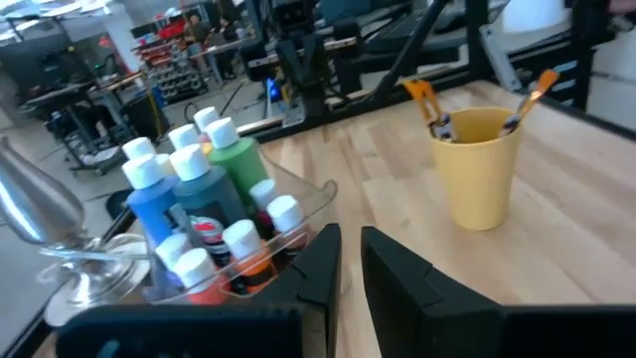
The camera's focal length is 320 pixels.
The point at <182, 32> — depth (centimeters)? Roughly 413.1 centimeters
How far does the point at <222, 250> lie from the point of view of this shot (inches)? Roughly 11.6 inches
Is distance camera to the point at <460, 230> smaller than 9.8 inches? No
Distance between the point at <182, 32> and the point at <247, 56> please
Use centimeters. Roughly 435.8 centimeters
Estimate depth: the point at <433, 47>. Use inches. Roughly 32.6 inches
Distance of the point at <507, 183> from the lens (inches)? Roughly 11.9 inches
